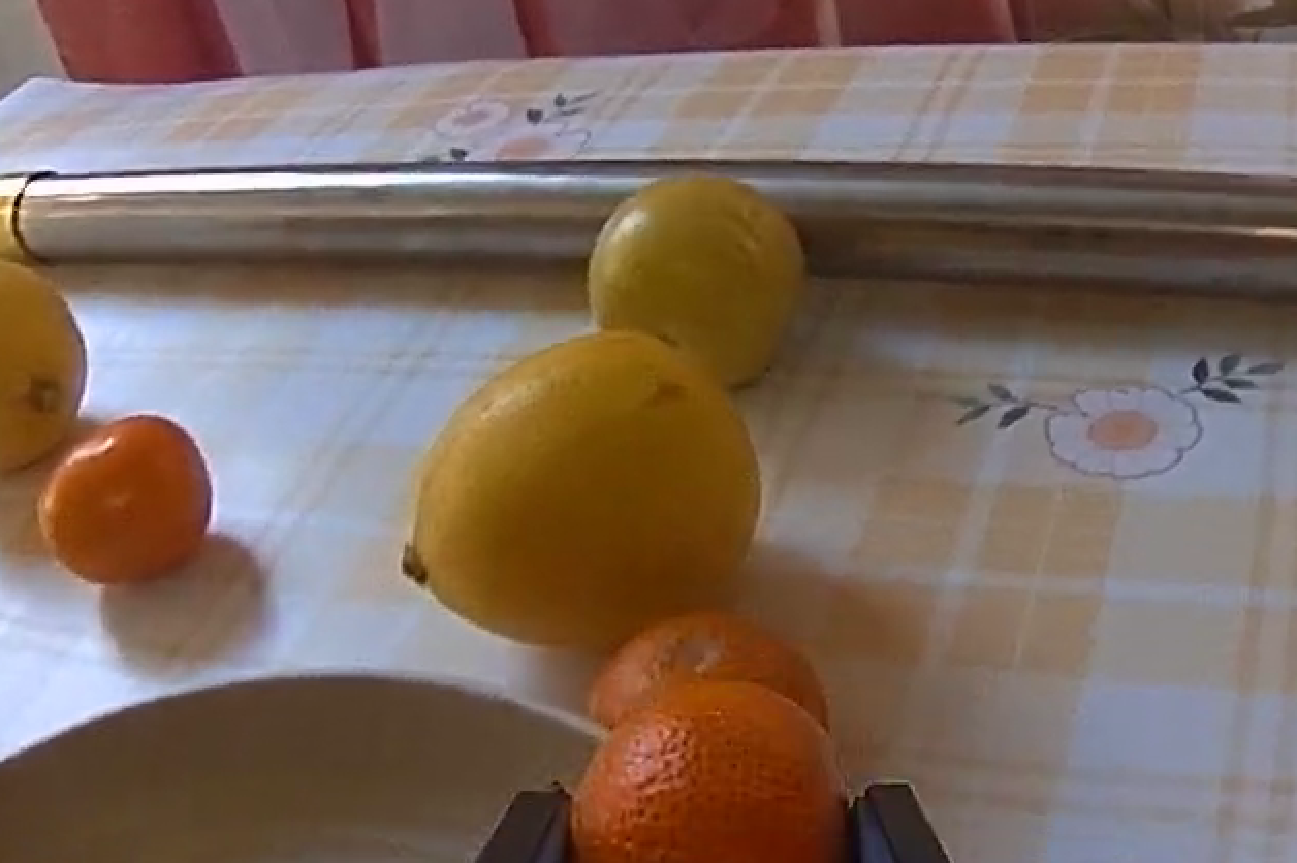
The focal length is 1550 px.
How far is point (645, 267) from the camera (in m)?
0.325
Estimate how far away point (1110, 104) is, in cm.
41.8
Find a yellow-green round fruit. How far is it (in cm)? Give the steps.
Position in the image: (697, 265)
Endpoints: (605, 224), (791, 312)
Apparent size = √((791 - 605)² + (312 - 224)²) = 206 px
Actual size ≈ 4.5 cm
Distance = focal length · actual size / apparent size = 1550 · 4.5 / 206 = 33.9 cm
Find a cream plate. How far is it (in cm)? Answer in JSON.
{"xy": [203, 806], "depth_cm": 25.5}
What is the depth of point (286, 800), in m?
0.254
